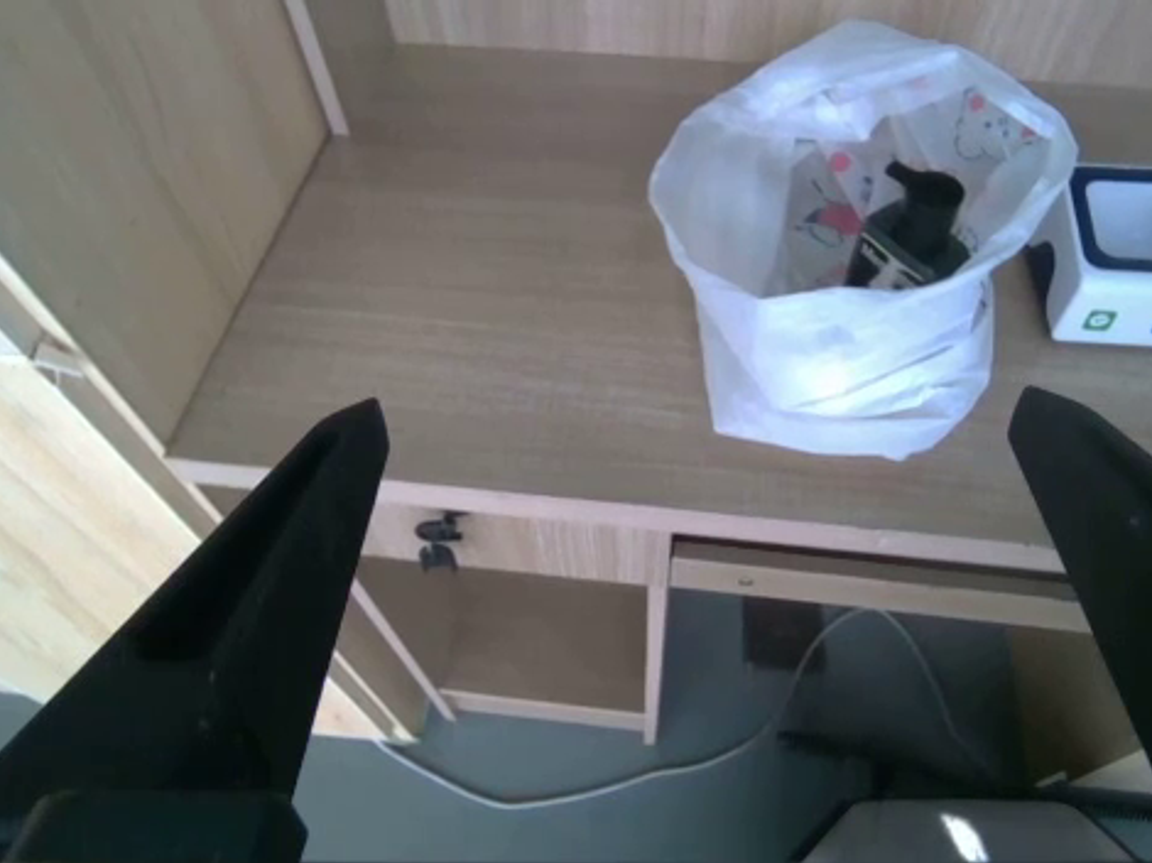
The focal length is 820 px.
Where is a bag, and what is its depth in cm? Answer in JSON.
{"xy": [846, 366], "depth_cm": 43.7}
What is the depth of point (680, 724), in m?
1.082
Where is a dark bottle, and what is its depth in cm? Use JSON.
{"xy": [910, 253], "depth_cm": 45.6}
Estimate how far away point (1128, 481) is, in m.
0.102
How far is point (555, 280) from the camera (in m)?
0.577
